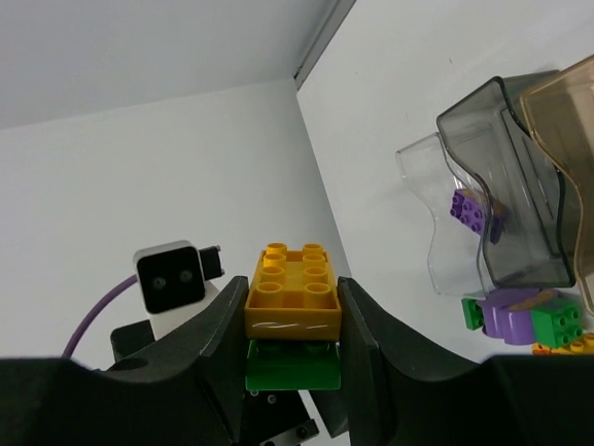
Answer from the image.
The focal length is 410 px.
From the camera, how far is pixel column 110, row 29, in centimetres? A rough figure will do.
56

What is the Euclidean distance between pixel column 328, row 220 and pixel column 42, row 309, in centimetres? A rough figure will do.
60

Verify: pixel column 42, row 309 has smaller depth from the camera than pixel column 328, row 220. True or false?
True

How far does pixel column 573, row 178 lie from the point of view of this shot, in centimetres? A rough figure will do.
28

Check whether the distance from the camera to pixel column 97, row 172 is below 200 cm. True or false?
True

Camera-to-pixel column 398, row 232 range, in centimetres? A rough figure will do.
60

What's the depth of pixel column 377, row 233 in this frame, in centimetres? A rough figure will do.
67

